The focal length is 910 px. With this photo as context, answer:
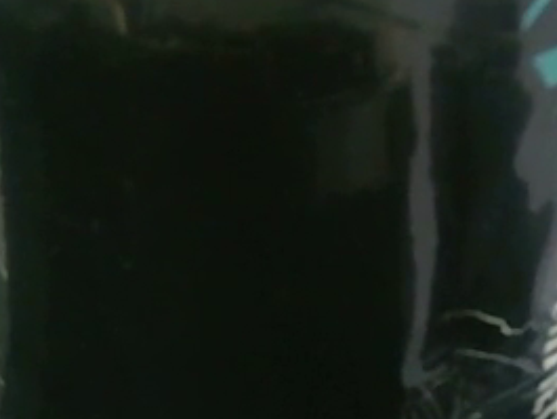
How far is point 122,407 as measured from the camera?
0.204ft

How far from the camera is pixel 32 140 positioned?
5.4 cm

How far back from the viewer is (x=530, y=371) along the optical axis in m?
0.064

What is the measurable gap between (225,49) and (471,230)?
19 millimetres

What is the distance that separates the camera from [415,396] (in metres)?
0.061

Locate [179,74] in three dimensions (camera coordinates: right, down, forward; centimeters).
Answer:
(-0.5, -0.7, 5.0)

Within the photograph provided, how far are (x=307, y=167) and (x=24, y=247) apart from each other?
0.063ft

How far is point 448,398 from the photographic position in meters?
0.062

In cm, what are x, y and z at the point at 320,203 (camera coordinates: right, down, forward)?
(0.2, 0.0, 5.4)

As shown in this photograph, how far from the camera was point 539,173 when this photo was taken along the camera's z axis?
0.056m

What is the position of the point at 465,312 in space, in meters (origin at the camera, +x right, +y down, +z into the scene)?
(0.012, 0.007, 0.059)

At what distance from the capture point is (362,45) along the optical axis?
1.96 inches

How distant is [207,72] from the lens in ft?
0.164

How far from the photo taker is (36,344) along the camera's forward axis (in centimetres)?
6.2
